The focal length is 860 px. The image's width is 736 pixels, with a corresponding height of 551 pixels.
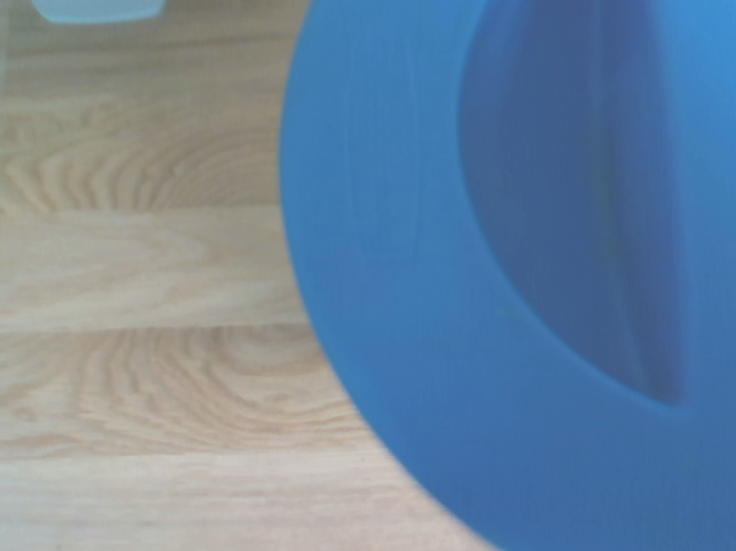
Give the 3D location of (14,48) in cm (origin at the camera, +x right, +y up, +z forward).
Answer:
(-15.2, 9.8, 37.7)

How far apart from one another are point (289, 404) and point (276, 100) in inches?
5.10

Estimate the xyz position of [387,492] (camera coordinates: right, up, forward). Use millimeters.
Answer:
(8, -87, 348)

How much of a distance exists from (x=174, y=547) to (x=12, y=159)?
0.174 meters

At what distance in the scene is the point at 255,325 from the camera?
35.8 centimetres

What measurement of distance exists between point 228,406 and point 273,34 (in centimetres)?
16.1

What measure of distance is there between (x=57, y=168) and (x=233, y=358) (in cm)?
11.0

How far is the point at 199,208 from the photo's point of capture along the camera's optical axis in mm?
365

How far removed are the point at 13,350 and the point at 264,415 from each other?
10.5 cm

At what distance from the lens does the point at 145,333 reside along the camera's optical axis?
357mm

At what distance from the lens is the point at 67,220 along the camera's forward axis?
36.5 cm

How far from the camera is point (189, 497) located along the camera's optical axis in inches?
13.68

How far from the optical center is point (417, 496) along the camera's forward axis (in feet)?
1.139

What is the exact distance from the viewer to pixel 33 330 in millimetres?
358

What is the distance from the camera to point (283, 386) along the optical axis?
1.161ft

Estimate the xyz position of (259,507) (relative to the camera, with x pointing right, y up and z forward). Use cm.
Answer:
(-4.3, -9.3, 34.7)

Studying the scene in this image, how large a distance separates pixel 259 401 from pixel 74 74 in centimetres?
16.2

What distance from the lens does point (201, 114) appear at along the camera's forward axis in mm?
371
